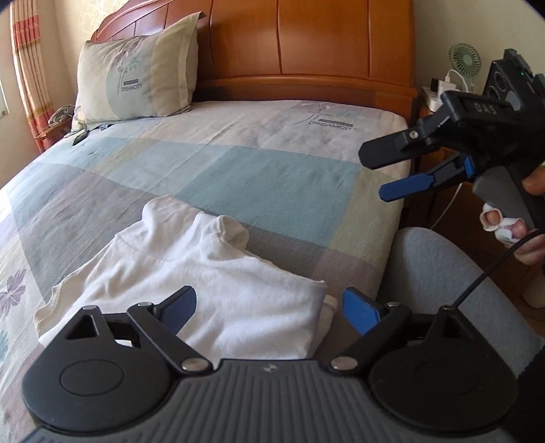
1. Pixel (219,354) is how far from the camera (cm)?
15.4 cm
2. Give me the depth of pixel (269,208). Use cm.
31.6 cm
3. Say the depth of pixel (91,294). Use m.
0.204 m
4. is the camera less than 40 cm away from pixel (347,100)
no
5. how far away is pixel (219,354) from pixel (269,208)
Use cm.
20.0 cm
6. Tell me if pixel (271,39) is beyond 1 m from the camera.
no
